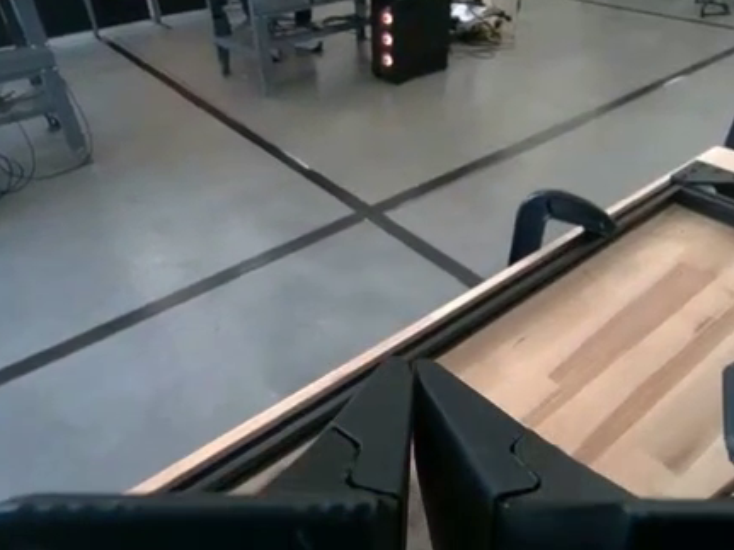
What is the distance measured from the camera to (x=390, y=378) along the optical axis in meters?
0.094

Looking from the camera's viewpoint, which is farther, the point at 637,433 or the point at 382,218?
the point at 382,218

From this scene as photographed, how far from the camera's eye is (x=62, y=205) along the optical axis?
95.89 inches

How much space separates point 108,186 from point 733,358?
2642 mm

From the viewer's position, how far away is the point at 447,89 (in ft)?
11.199

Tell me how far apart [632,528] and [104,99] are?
13.104 ft

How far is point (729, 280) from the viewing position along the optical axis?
0.536 metres

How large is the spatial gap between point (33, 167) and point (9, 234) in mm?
602

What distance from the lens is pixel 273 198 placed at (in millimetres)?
2412

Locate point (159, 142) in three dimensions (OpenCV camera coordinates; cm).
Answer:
(-109.9, -70.2, 293.5)

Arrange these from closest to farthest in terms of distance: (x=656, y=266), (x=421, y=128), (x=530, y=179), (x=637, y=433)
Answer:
(x=637, y=433)
(x=656, y=266)
(x=530, y=179)
(x=421, y=128)

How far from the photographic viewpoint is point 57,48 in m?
4.423

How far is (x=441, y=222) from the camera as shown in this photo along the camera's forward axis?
2.211m

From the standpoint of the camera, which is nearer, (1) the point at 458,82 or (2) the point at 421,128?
(2) the point at 421,128

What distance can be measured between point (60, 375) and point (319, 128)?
1885mm

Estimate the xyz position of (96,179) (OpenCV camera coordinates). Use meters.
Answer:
(-1.284, -0.452, 2.620)

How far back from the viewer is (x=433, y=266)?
77.82 inches

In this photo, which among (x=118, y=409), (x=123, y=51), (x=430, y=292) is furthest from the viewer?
(x=123, y=51)

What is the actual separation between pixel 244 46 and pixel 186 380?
2.734m

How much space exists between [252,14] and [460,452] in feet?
11.678

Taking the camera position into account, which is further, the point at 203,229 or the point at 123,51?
the point at 123,51

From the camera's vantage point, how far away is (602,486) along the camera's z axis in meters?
0.061

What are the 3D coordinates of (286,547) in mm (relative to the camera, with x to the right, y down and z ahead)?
(-5, 17, 34)
